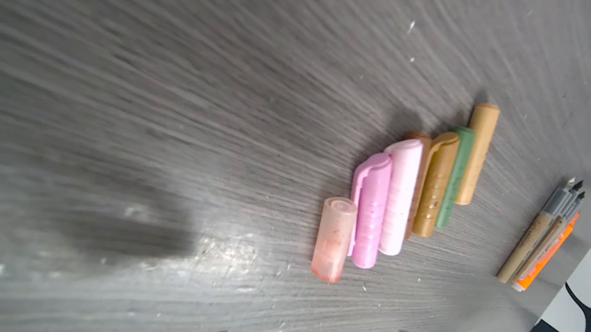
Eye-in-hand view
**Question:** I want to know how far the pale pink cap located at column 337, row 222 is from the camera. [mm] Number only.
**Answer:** 125

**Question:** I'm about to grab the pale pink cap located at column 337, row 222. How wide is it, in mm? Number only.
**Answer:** 15

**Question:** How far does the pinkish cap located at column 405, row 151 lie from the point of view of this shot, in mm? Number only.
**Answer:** 125

